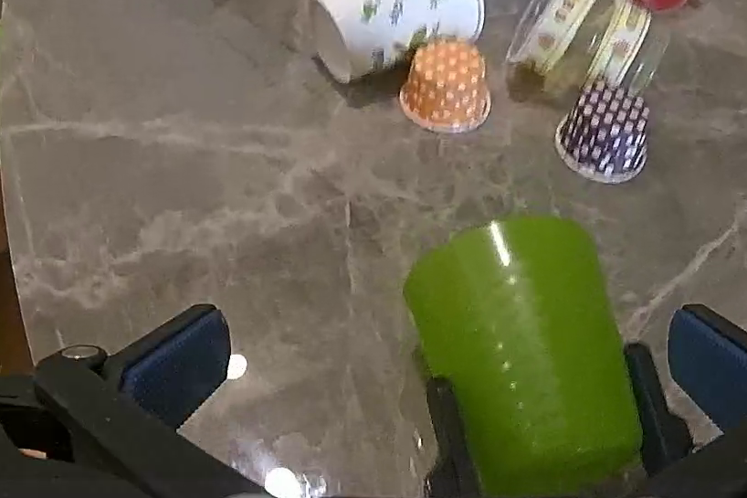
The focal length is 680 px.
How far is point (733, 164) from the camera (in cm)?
36.4
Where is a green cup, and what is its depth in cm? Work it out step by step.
Location: (510, 308)
Opposite edges: (453, 383), (617, 331)
Size in the image = sqrt((617 - 453)**2 + (383 - 331)**2) = 172 px
True size ~ 5.6 cm
Depth = focal length * true size / size in the image = 680 * 5.6 / 172 = 22.1 cm
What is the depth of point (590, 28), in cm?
34.5
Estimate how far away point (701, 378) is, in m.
0.126
